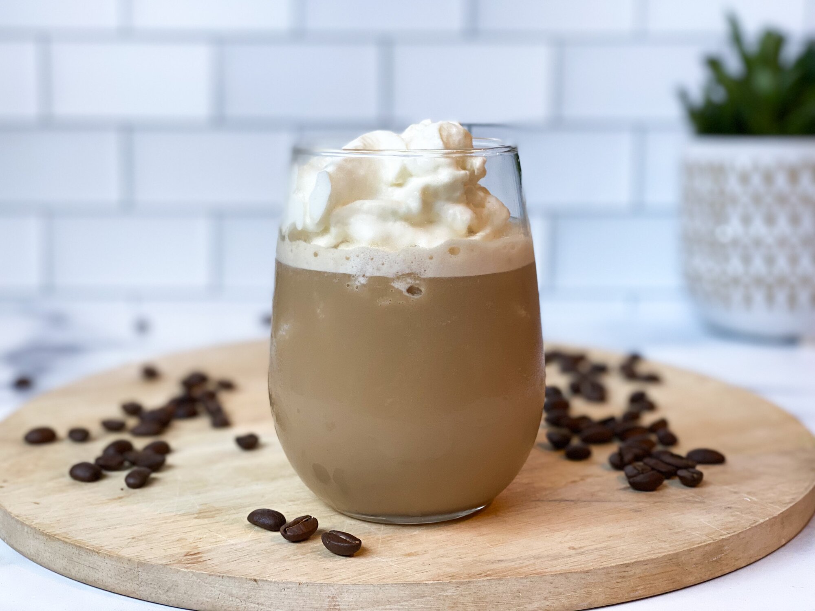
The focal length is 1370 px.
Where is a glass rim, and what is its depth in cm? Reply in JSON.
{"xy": [414, 152], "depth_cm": 39.0}
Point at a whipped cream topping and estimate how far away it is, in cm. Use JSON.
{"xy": [394, 193], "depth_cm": 39.3}
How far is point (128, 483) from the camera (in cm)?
44.0
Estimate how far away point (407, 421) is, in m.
0.396
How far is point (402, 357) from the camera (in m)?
0.394
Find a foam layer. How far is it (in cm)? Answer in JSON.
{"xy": [414, 257], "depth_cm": 39.1}
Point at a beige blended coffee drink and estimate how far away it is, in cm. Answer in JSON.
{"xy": [406, 330], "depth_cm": 39.3}
